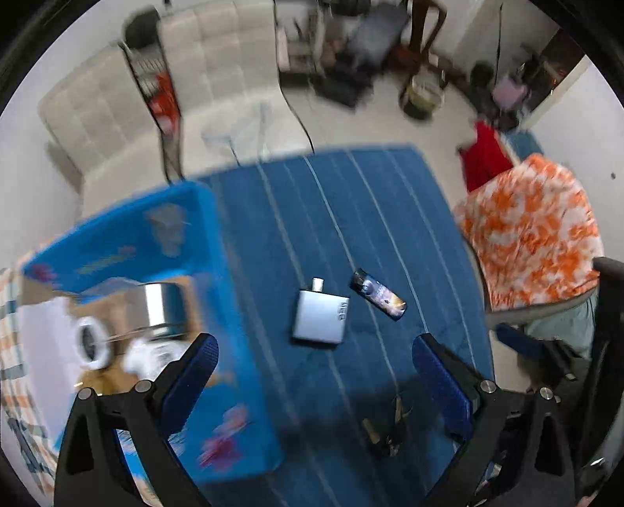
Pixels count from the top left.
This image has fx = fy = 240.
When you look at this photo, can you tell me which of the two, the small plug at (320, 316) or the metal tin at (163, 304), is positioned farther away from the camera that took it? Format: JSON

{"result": "small plug"}

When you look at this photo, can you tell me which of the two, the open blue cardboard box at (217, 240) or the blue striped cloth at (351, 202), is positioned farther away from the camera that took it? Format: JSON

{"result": "blue striped cloth"}

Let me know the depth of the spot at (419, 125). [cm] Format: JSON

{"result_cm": 139.6}

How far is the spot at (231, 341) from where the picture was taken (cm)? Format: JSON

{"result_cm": 15.4}

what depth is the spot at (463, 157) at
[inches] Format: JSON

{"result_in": 51.1}

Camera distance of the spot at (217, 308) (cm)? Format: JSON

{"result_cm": 18.7}

